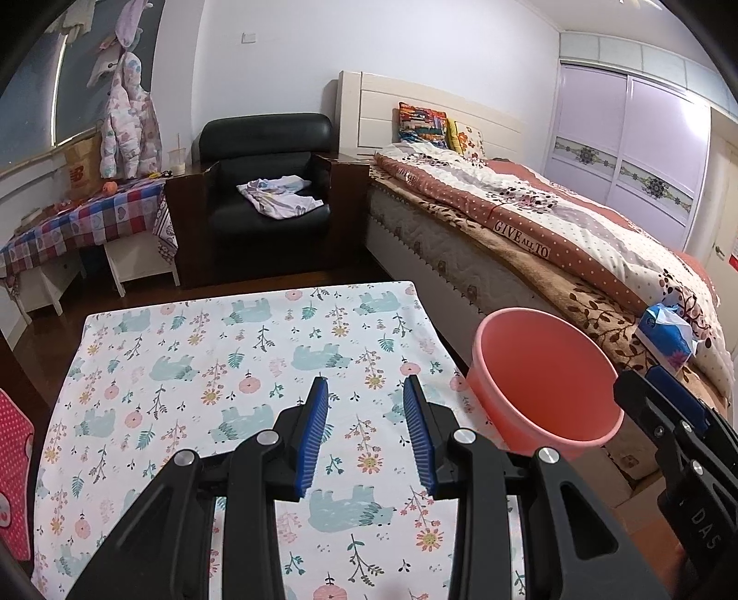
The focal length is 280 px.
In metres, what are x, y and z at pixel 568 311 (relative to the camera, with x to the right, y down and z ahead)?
(0.411, -0.004, 0.476)

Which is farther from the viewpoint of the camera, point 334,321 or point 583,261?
point 583,261

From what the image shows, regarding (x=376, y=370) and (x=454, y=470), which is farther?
(x=376, y=370)

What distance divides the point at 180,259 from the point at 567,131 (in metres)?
3.447

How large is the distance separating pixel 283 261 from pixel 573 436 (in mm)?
1247

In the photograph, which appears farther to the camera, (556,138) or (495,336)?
(556,138)

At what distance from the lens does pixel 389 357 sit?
0.319 metres

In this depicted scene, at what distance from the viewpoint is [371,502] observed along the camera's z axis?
18.6 cm

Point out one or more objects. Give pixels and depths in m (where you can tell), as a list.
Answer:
- black armchair (265,138): 1.313 m
- floral tablecloth (231,369): 0.277 m
- checkered side table (83,217)
- pink bucket (544,383): 0.376 m

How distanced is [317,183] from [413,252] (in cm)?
66.4

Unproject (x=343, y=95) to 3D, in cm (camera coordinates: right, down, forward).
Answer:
(-14.5, -133.9, 136.6)

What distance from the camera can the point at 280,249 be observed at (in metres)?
1.216

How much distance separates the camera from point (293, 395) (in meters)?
0.265

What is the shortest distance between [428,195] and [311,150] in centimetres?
94.2

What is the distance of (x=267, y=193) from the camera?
1138mm

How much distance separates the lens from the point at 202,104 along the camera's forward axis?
3.773ft

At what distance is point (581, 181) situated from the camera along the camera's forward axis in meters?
2.002

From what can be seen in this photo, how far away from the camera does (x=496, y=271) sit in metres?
0.670
